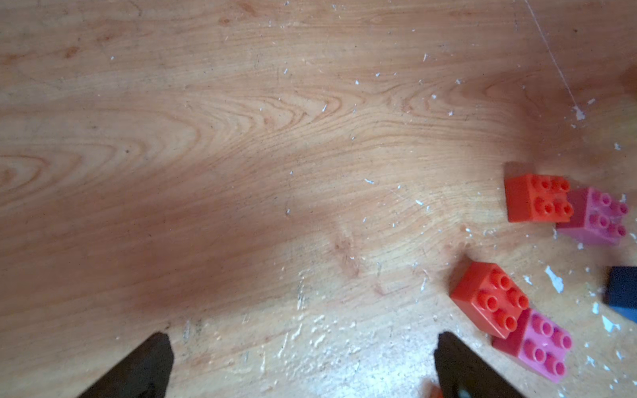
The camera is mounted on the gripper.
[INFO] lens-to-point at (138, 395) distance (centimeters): 7.9
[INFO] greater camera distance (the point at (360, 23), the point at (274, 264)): point at (360, 23)
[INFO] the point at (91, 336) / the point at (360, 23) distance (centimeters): 25.9
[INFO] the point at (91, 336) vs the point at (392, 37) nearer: point at (91, 336)
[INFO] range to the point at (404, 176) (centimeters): 19.6
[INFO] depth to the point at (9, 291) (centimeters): 12.9
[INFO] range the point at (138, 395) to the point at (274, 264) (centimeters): 9.2
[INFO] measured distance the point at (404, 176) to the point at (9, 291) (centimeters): 24.0
